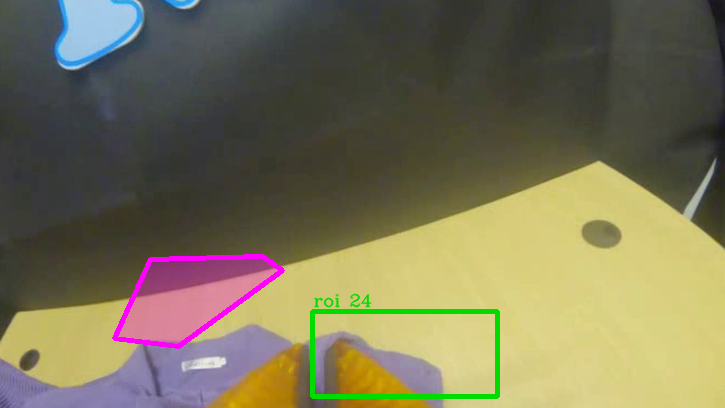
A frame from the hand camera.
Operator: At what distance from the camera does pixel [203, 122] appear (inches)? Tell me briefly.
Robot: Roughly 12.2 in from the viewpoint.
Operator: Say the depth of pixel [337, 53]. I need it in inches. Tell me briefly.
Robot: Somewhere near 11.9 in.
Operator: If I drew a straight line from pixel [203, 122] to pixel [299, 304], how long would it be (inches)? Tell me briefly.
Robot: 9.7 in or so.
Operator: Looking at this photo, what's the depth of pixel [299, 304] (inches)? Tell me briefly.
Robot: Approximately 14.9 in.
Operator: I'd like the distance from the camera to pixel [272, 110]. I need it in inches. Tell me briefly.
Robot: 12.6 in, roughly.
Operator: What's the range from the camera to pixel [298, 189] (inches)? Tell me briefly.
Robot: Maybe 15.0 in.
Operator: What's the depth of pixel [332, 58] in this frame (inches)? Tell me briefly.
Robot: The camera is 11.9 in from pixel [332, 58].
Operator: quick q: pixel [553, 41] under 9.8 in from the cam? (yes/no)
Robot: no
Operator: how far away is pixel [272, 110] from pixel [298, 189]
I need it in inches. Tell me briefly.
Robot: ~4.1 in
